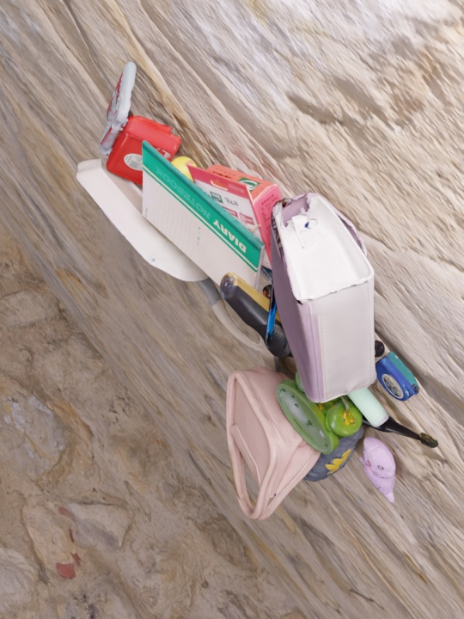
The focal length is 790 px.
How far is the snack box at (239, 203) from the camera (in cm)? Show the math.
Opposite edges: (187, 166), (269, 264)
Actual size across the view ≈ 15.3 cm
Apparent size = √((269 − 187)² + (264 − 166)²) = 128 px
Distance from the camera = focal length × actual size ÷ apparent size = 790 × 15.3 ÷ 128 = 94.4 cm
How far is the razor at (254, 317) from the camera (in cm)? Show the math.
Opposite edges: (222, 278), (291, 355)
Actual size across the view ≈ 13.0 cm
Apparent size = √((291 − 222)² + (355 − 278)²) = 103 px
Distance from the camera = focal length × actual size ÷ apparent size = 790 × 13.0 ÷ 103 = 99.7 cm
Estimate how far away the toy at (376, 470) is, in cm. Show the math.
Opposite edges: (370, 437), (393, 503)
Actual size across the view ≈ 10.0 cm
Apparent size = √((393 − 370)² + (503 − 437)²) = 70 px
Distance from the camera = focal length × actual size ÷ apparent size = 790 × 10.0 ÷ 70 = 112.9 cm
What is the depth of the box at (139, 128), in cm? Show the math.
Opposite edges: (123, 68), (176, 154)
Actual size across the view ≈ 14.0 cm
Apparent size = √((176 − 123)² + (154 − 68)²) = 101 px
Distance from the camera = focal length × actual size ÷ apparent size = 790 × 14.0 ÷ 101 = 109.5 cm
